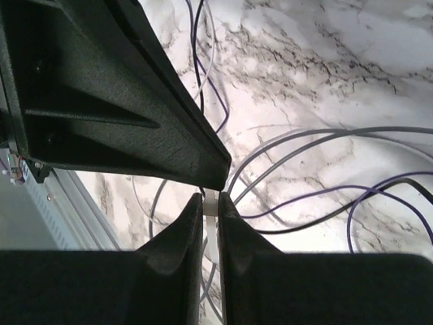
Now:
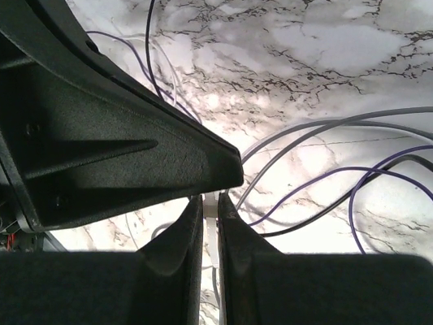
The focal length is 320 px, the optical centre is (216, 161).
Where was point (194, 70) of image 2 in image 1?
[240, 29]
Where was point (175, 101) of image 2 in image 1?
[213, 56]
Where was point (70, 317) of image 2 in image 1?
on the gripper
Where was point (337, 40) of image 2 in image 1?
[389, 35]
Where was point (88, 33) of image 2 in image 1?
out of view
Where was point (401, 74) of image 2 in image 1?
out of view
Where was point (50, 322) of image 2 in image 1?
on the gripper
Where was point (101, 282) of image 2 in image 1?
on the gripper
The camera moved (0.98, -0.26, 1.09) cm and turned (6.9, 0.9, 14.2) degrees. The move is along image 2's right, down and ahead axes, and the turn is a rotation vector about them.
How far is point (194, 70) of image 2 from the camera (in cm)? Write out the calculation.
Match in image 1: (240, 29)
Lens distortion: small
Corrected for the turn = (240, 29) rotated by (-6.9, -0.9, -14.2) degrees = (207, 71)
Shift in x = 207 − 194 = 13 px
Pixels from centre = 207 − 216 = -9 px
Depth = (focal length × move right − pixels from centre × move ahead) ÷ shift = (320 × 0.98 − (-9) × 1.09) ÷ 13 = (313.6 − (-9.81)) ÷ 13 = 323.41 ÷ 13 = 24.9 cm
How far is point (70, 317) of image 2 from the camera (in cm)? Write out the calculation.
Match in image 1: it moves with the camera, so can't triangulate
Estimated depth ≈ 2.9 cm
